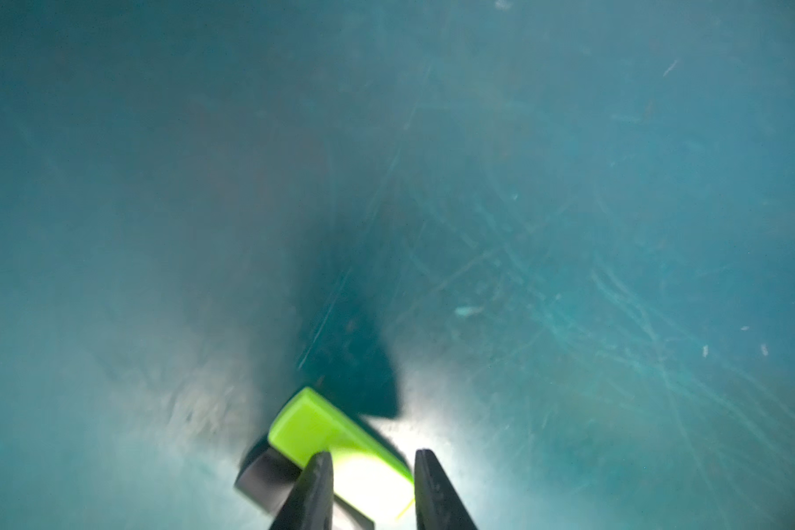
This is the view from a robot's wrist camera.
Query: How far are the pincers' tips from the lime-green usb flash drive at (323, 431)? No need to be exact. Say it as you would aloud.
Result: Two centimetres
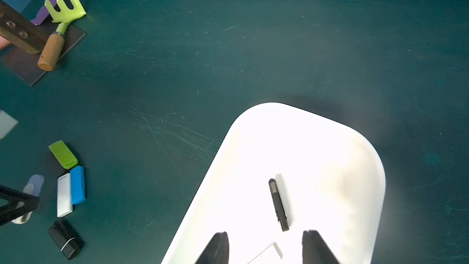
Query: How far are the pincers' tips from the white drive at (259, 260)? No need to be exact. Say it as you would aloud.
Result: Seventeen centimetres
